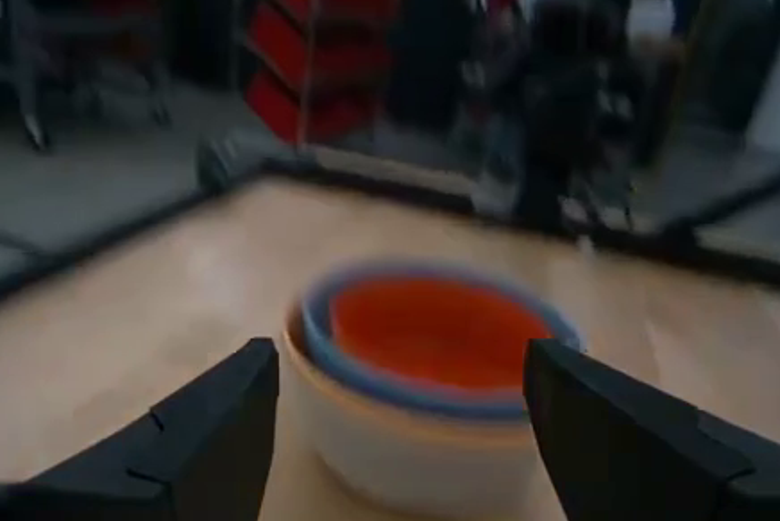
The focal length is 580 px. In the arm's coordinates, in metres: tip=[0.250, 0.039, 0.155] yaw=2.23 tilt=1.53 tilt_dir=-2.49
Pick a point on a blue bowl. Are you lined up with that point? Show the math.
Blue bowl: pixel (440, 400)
Going straight down, the gripper lands: below the picture
Offset right in the picture ≈ 0.040 m
Offset up in the picture ≈ 0.117 m
Picture right, in the arm's axes = (cos(yaw), sin(yaw)) = (cos(2.23), sin(2.23)) = (-0.612, 0.790)
Picture up, in the arm's axes = (-sin(yaw), cos(yaw)) = (-0.790, -0.612)
Move = offset right × picture right + offset up × picture up = 0.040 × (-0.612, 0.790) + 0.117 × (-0.790, -0.612) = (-0.117, -0.040) m
New position = tip + move = (0.250, 0.039) + (-0.117, -0.040) = (0.133, -0.001) m
Distance to move = √((-0.117)² + (-0.040)²) = 0.124 m
Lined up (within 0.02 m)? 0.124 ≥ 0.02, so no
